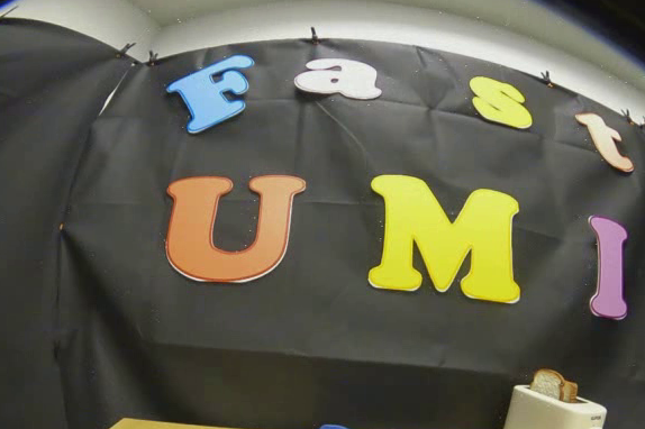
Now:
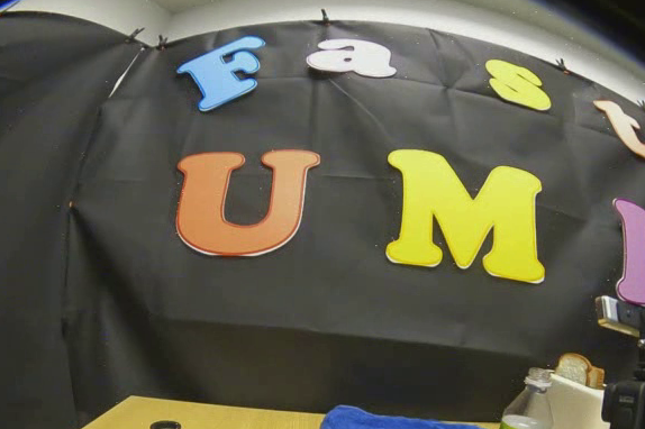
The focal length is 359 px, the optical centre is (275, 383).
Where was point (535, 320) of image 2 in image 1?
[511, 339]
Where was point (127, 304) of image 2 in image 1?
[118, 328]
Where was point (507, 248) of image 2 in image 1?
[484, 270]
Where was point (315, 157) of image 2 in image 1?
[300, 183]
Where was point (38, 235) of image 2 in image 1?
[31, 258]
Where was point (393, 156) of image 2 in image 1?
[376, 182]
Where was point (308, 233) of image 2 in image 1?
[293, 259]
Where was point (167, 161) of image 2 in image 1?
[157, 184]
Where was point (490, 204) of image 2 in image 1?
[468, 228]
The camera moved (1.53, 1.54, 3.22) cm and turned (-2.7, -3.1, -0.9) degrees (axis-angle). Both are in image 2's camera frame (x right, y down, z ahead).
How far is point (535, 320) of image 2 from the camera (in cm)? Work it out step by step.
In image 1: (511, 339)
Lens distortion: too large to triangulate
Depth ~ 58.5 cm
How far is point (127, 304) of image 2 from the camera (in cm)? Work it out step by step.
In image 1: (118, 328)
Lens distortion: too large to triangulate
Depth ~ 72.3 cm
